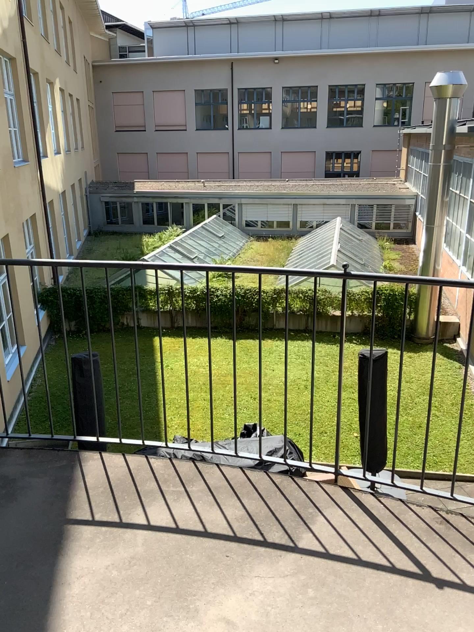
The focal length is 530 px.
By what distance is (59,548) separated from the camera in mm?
2105

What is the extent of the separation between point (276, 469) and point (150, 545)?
27.9 inches

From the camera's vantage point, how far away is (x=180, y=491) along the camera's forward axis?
2428 mm

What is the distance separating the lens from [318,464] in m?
2.56

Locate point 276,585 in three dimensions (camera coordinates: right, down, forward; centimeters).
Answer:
(15, 101, 192)

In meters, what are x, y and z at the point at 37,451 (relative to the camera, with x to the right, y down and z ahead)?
(-1.04, 0.75, 2.75)

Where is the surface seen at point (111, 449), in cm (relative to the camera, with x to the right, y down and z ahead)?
(-65, 73, 274)

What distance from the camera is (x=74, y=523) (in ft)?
7.33

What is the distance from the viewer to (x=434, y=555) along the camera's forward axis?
2.02m

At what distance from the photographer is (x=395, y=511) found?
227 centimetres

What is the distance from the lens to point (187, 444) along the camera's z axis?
9.07 feet

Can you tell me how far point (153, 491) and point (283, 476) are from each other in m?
0.62

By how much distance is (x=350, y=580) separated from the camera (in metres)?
1.94

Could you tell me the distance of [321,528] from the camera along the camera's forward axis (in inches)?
85.7
